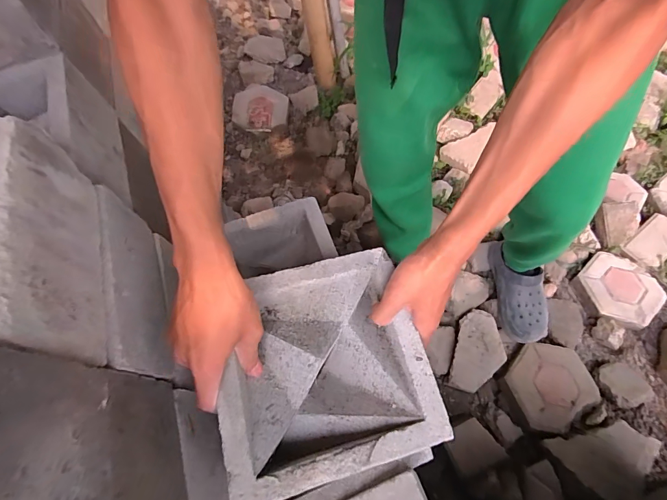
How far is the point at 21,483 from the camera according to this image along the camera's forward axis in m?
0.21

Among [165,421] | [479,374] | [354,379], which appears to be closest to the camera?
[165,421]

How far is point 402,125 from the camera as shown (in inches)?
22.84

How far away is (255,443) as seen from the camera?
1.131 ft

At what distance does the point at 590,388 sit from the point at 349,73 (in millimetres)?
1343

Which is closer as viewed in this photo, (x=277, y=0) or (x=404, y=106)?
(x=404, y=106)

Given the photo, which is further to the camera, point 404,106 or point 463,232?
point 404,106

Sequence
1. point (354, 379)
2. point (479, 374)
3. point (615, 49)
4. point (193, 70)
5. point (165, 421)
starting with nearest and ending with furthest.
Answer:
point (615, 49) < point (193, 70) < point (165, 421) < point (354, 379) < point (479, 374)

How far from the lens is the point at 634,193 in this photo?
1108mm

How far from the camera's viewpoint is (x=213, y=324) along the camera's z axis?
0.32 meters

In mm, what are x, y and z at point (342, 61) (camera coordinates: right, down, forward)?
(43, -747, 1487)

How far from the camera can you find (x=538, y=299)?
0.88 m

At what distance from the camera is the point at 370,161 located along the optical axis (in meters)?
0.63

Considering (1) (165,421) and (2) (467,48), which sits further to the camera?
(2) (467,48)

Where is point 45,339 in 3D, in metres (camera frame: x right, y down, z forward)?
(-0.190, 0.059, 0.267)

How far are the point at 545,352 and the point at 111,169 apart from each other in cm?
94.8

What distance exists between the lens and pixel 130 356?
1.110 ft

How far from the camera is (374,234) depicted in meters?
1.10

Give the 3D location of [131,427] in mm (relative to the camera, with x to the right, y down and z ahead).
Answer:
(-157, 140, 310)

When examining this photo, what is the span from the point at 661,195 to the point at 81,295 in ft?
4.75

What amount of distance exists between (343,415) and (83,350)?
225 millimetres

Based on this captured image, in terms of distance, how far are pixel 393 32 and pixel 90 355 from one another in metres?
0.47

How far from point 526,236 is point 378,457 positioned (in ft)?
1.40
